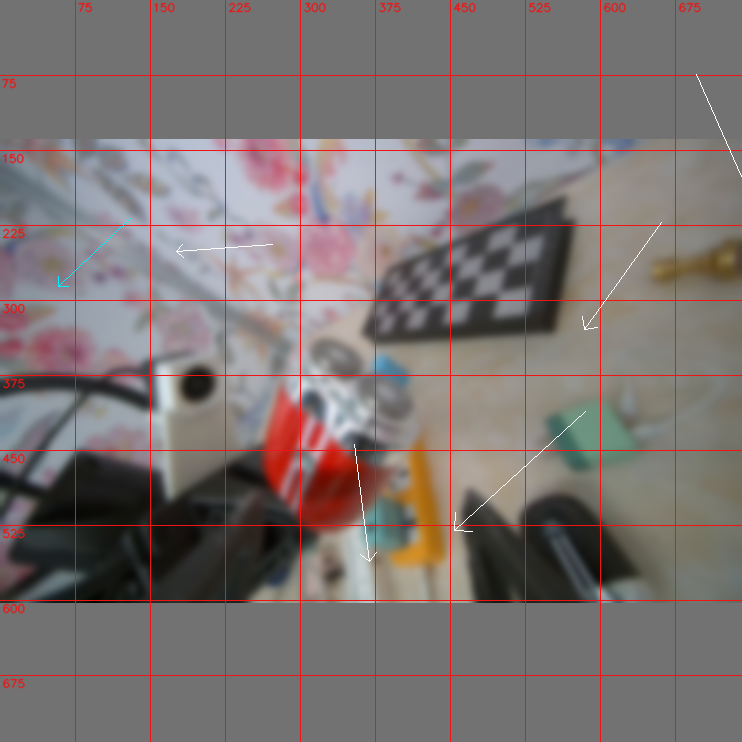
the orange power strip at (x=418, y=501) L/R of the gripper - Right.
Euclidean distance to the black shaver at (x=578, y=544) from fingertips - 18.5 centimeters.
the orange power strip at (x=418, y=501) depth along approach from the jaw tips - 12.6 centimeters.
